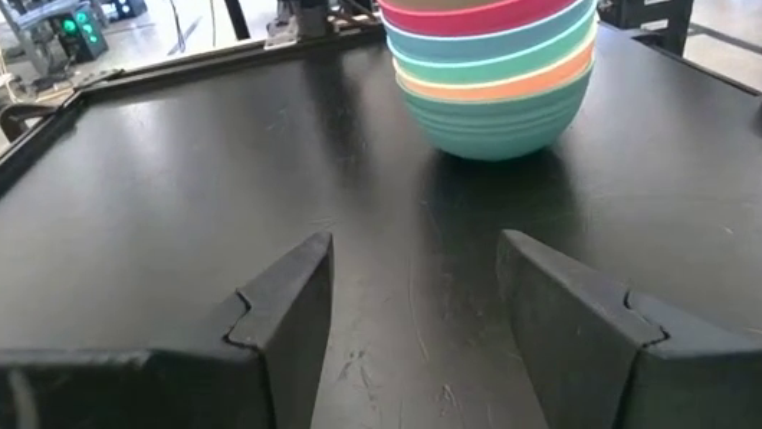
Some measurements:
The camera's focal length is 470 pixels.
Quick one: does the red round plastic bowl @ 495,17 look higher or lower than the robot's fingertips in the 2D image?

higher

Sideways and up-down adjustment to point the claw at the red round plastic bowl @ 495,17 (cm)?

right by 5.7, up by 4.9

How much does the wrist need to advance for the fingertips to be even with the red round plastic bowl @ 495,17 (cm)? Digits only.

18.1

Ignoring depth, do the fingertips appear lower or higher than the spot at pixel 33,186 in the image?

lower

